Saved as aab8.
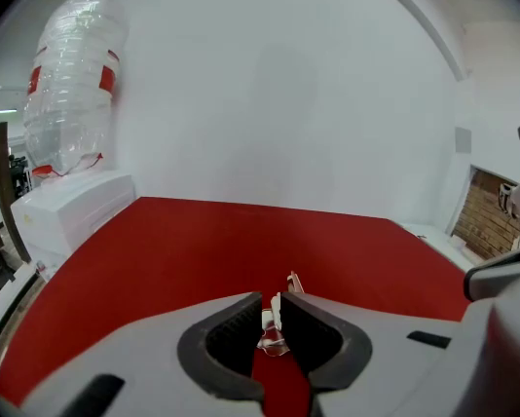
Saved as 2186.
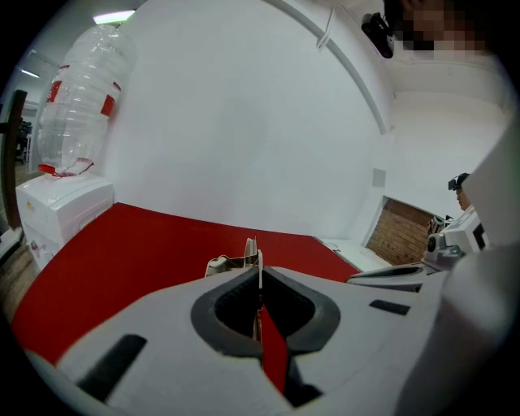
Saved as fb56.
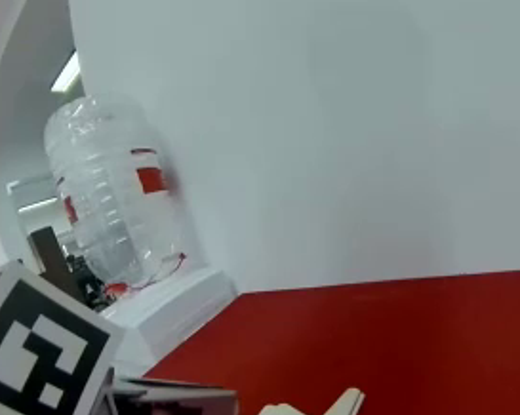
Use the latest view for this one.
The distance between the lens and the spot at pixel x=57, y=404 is 10 centimetres.
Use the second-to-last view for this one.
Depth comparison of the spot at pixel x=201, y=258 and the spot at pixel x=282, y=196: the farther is the spot at pixel x=282, y=196.
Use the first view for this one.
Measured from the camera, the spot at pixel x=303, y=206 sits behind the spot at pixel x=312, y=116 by 12 centimetres.
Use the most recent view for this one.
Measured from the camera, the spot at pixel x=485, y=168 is 42 centimetres away.
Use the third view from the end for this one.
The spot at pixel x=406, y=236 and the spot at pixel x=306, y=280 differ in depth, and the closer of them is the spot at pixel x=306, y=280.
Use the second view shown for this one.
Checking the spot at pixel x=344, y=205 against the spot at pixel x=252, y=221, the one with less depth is the spot at pixel x=252, y=221.
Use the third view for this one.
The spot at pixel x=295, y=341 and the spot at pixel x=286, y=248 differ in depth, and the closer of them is the spot at pixel x=295, y=341.
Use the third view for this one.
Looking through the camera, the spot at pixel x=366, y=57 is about 50 centimetres away.
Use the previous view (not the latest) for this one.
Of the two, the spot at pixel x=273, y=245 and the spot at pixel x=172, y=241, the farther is the spot at pixel x=273, y=245.
